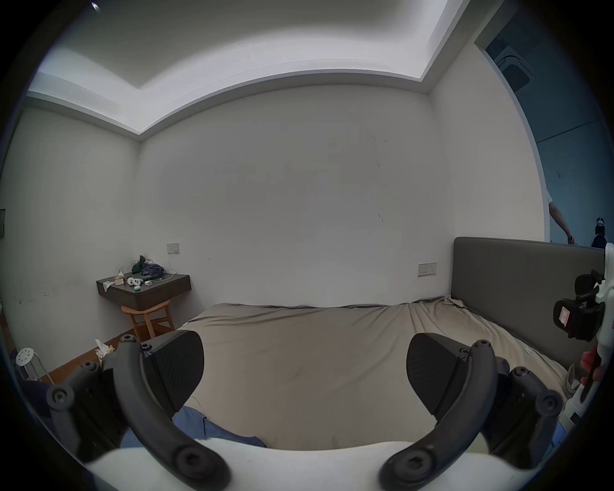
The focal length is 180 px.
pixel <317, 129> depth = 1.23 m.
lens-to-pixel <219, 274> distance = 1.40 m.
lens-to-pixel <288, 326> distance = 1.05 m.
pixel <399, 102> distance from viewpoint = 1.12 m.
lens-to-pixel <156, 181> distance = 1.41 m.
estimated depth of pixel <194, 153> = 1.34 m.
